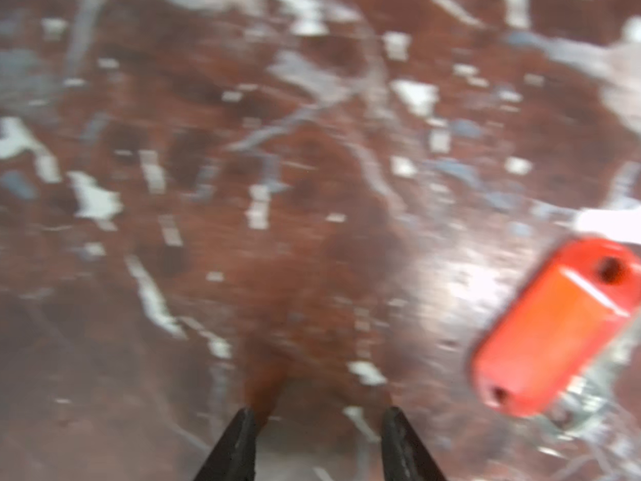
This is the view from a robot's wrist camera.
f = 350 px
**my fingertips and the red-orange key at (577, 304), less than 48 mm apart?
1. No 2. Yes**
1.

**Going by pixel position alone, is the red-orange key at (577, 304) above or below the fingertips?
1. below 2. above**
2.

